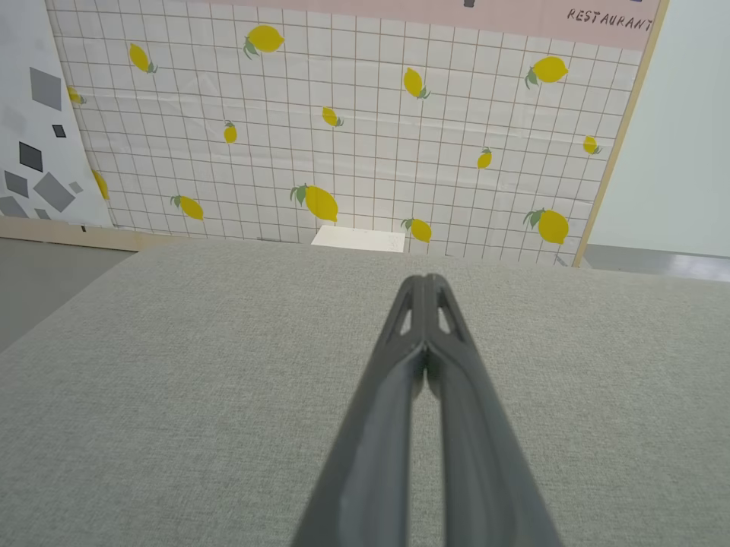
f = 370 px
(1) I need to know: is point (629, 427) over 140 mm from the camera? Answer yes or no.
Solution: yes
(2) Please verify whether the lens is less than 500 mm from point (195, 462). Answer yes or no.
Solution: yes
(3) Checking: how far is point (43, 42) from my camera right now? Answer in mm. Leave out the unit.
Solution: 796
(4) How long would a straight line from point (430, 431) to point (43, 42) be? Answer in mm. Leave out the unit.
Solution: 1071
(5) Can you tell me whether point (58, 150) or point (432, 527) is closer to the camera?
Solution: point (432, 527)
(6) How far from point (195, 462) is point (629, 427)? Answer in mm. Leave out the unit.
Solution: 269
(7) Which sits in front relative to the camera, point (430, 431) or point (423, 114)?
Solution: point (430, 431)
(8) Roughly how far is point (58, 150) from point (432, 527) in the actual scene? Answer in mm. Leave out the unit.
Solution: 1131
